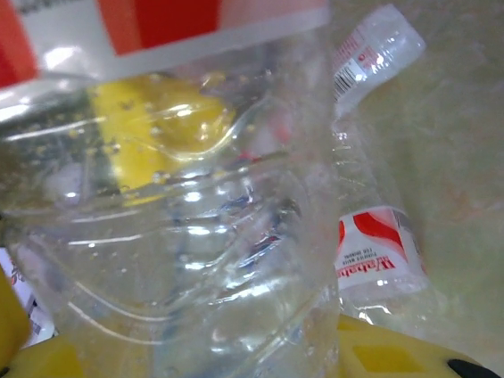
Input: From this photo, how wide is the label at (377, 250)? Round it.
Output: Roughly 5 centimeters
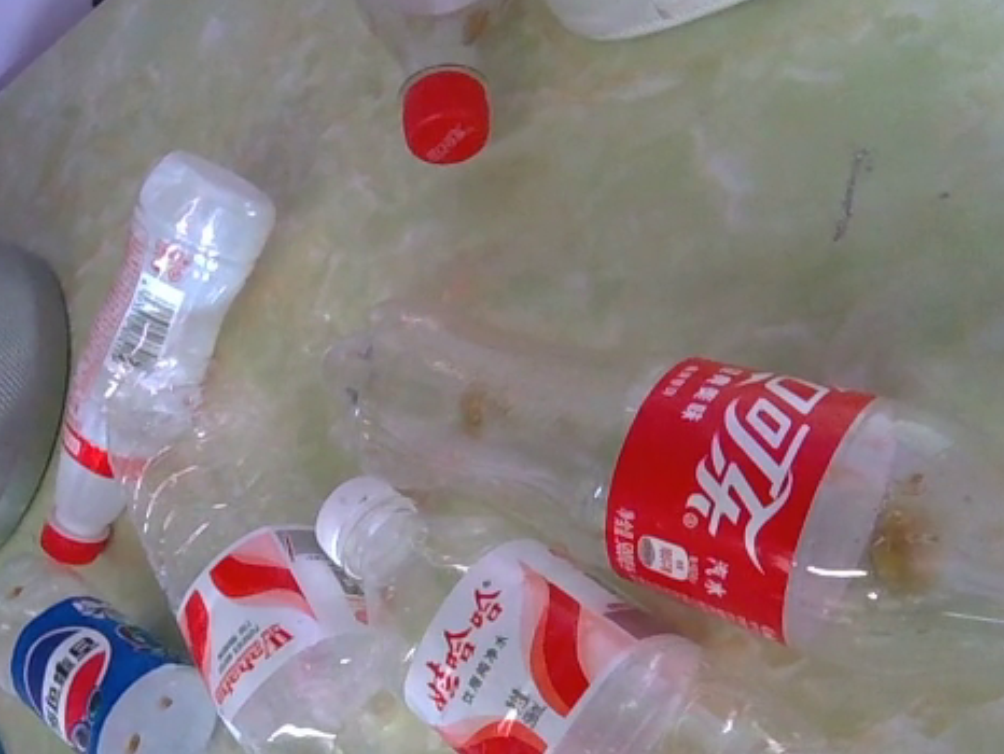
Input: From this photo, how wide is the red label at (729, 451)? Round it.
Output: Roughly 4 centimeters
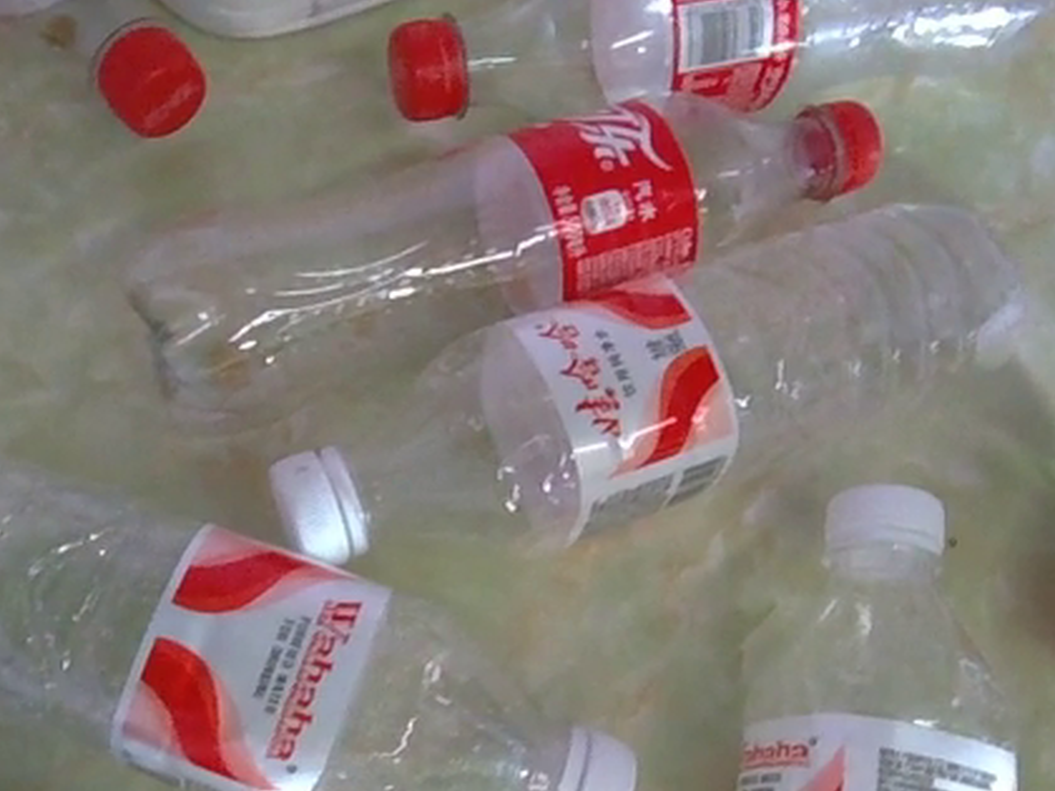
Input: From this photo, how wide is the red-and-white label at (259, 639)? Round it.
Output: Roughly 5 centimeters
